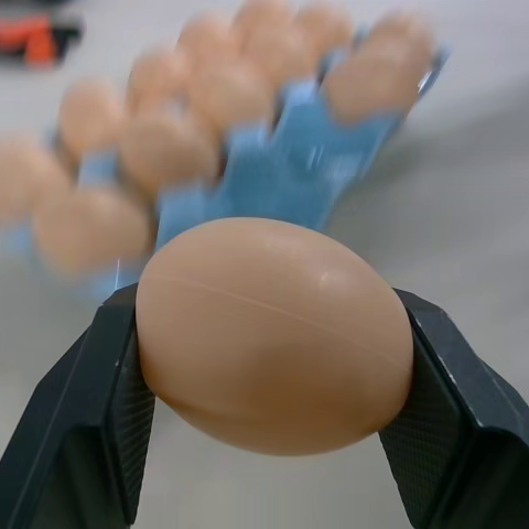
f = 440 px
Measured across, the tan egg located at x=94, y=228 comes to 1.6 inches.
